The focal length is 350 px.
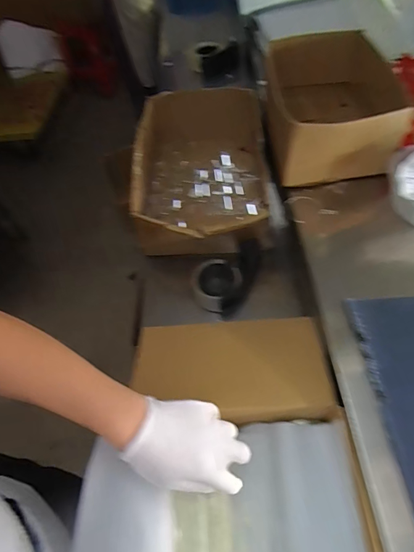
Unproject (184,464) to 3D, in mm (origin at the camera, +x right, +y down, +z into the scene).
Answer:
(-22, 190, 366)

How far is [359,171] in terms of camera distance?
2.034ft

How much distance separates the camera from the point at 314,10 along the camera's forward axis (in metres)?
1.019

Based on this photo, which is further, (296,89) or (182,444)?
(296,89)

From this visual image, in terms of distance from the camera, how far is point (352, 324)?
0.479 metres

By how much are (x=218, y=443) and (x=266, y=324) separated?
199 millimetres

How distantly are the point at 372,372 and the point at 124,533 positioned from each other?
13.14 inches

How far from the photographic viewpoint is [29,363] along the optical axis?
0.356m

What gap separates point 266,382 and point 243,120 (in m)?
0.696

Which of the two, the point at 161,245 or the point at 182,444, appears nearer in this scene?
the point at 182,444

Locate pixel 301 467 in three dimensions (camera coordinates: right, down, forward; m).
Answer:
(0.123, 0.247, 0.462)

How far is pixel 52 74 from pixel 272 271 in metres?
2.263

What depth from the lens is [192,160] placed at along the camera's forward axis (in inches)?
39.10

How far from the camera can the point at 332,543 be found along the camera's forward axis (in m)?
0.415

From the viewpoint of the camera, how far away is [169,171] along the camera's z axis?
3.017 feet

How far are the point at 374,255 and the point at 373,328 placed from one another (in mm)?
260

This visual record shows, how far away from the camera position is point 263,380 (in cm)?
49.0

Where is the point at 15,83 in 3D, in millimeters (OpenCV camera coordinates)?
(-1238, -1251, 2302)

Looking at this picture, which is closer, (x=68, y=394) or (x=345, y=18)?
(x=68, y=394)

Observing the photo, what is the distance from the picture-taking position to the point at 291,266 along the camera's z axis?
2.641ft

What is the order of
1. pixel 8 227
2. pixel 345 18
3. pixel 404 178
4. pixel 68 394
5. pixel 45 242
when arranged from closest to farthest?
pixel 68 394 < pixel 404 178 < pixel 345 18 < pixel 8 227 < pixel 45 242

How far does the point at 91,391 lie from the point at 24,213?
1.727 meters

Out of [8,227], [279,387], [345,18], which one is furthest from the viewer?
[8,227]
